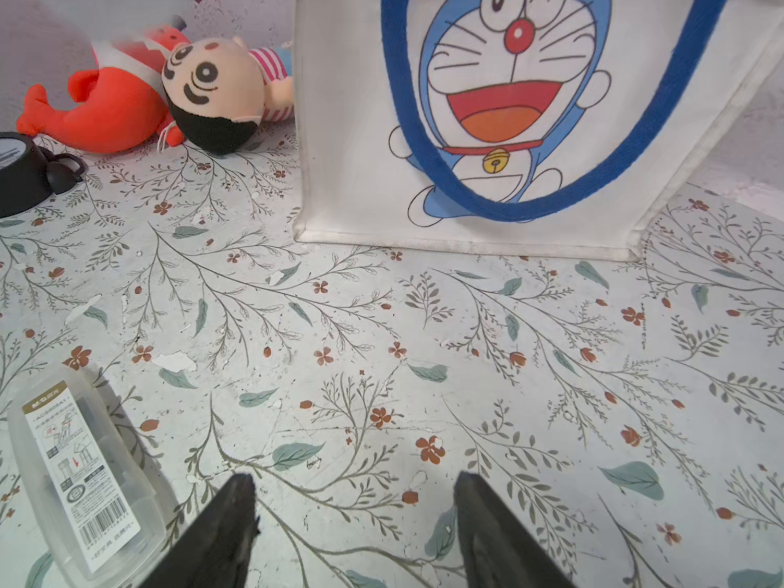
Please give the three-axis offset from the jaws to the canvas bag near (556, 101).
A. left: 14 centimetres, down: 9 centimetres and forward: 21 centimetres
B. right: 14 centimetres, down: 9 centimetres and forward: 21 centimetres
C. right: 14 centimetres, up: 9 centimetres and forward: 21 centimetres
D. left: 14 centimetres, up: 9 centimetres and forward: 21 centimetres

C

How much more must the gripper move forward for its fingers to be level with the peach-faced plush doll near (229, 86)?
A. 55 centimetres
B. 35 centimetres

B

How far apart sideways are the gripper tips and the peach-faced plush doll near (229, 86), and in what direction?
A. left: 13 centimetres
B. right: 13 centimetres

A

